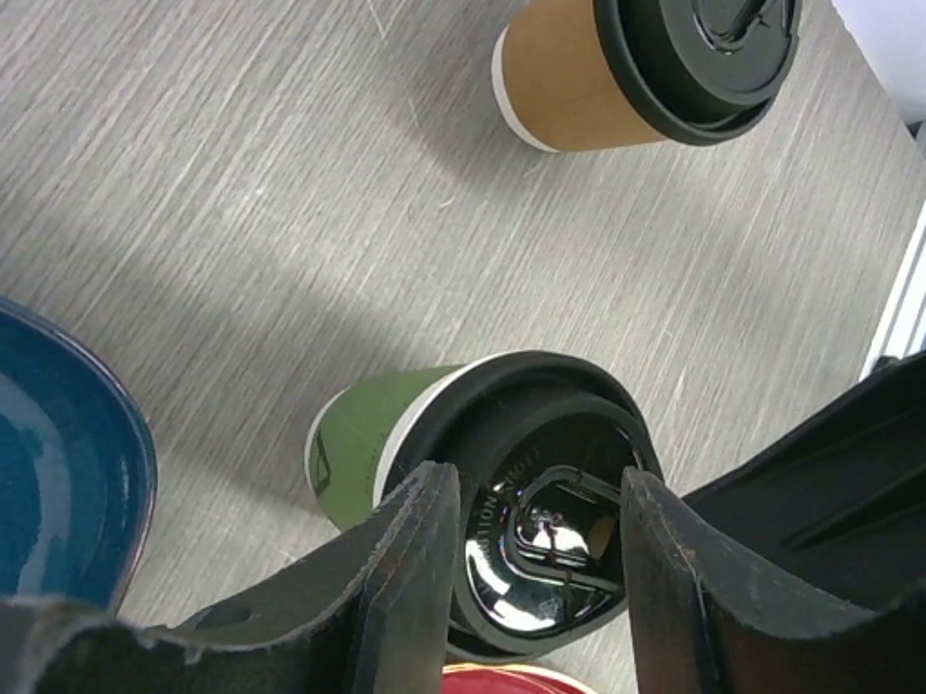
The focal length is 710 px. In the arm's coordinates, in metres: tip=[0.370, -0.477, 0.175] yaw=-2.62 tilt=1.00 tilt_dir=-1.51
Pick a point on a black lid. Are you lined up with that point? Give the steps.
Black lid: at (698, 20)
Spot straight below the gripper: (461, 457)
Error right in the picture ≈ 0.092 m
Error up in the picture ≈ 0.136 m
Picture right, in the arm's axes = (cos(yaw), sin(yaw)) = (cos(-2.62), sin(-2.62)) = (-0.867, -0.498)
Picture up, in the arm's axes = (-sin(yaw), cos(yaw)) = (0.498, -0.867)
Move = error right × picture right + error up × picture up = 0.092 × (-0.867, -0.498) + 0.136 × (0.498, -0.867) = (-0.012, -0.164) m
Goal = tip + move = (0.370, -0.477) + (-0.012, -0.164) = (0.358, -0.641) m
Distance to move = √((-0.012)² + (-0.164)²) = 0.164 m
Lined up (within 0.02 m)? 0.164 ≥ 0.02, so no
